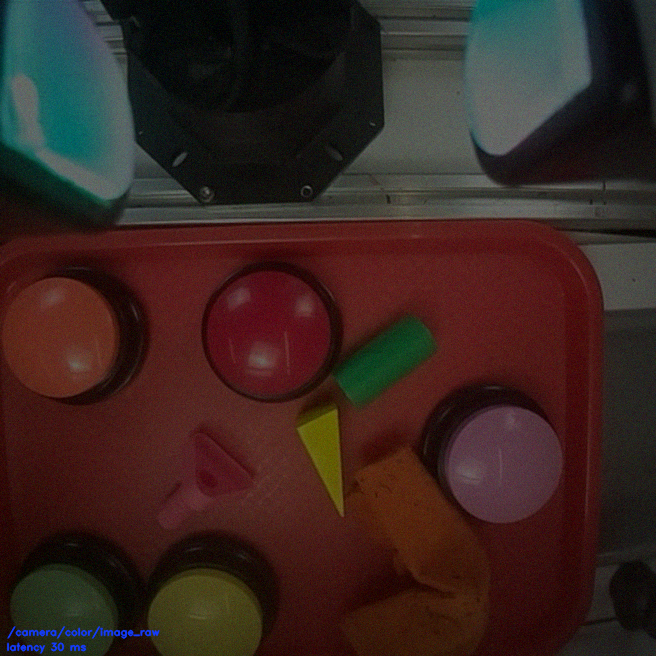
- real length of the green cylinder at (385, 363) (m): 0.061
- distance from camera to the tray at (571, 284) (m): 0.279
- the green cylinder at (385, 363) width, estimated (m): 0.028
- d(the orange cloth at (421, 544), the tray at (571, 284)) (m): 0.185
